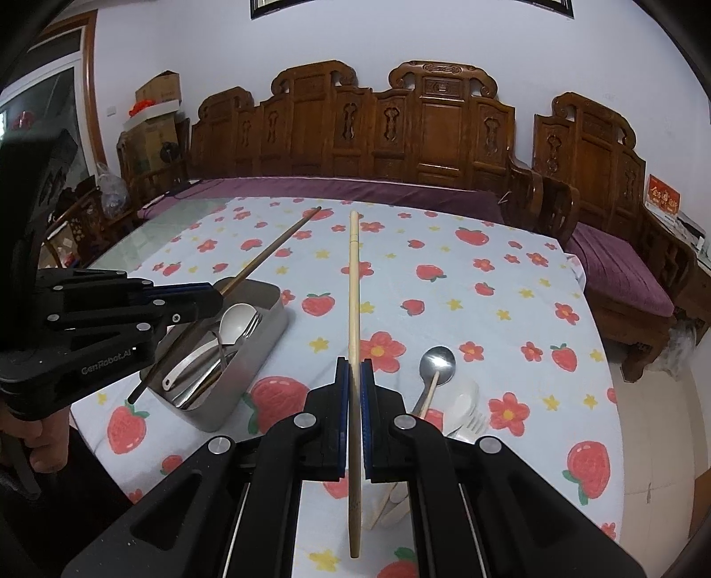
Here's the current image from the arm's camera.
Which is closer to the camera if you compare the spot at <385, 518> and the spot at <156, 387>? The spot at <385, 518>.
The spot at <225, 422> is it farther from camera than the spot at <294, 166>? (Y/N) N.
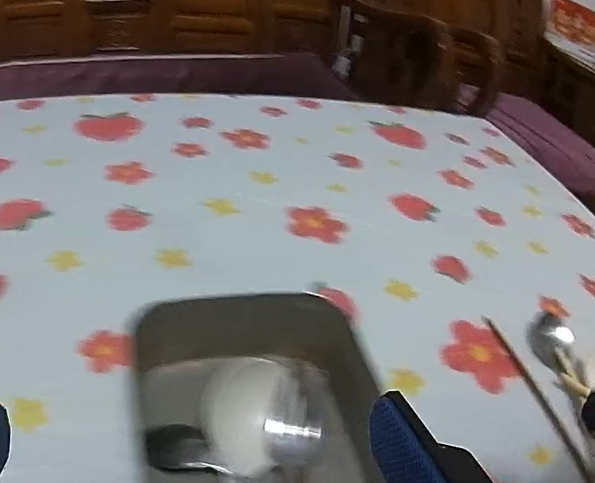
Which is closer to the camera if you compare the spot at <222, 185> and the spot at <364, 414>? The spot at <364, 414>.
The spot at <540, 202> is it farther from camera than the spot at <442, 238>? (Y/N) Y.
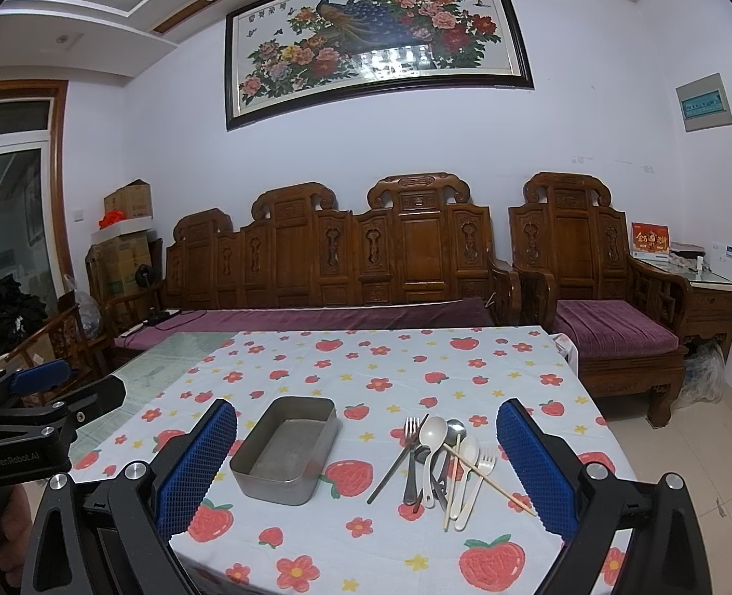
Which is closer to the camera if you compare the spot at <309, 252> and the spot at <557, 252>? The spot at <557, 252>.
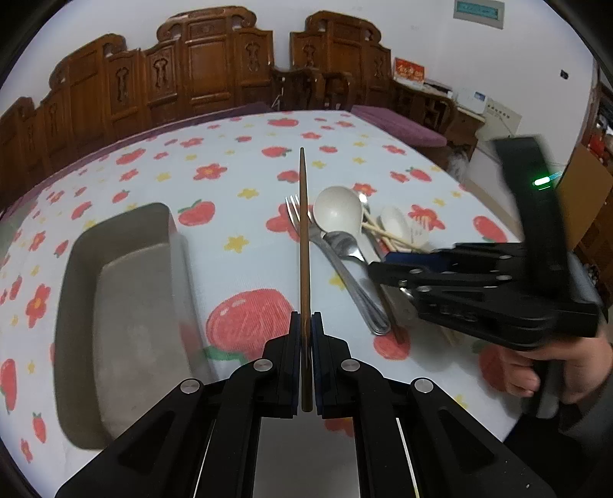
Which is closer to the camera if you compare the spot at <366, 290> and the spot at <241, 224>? The spot at <366, 290>.
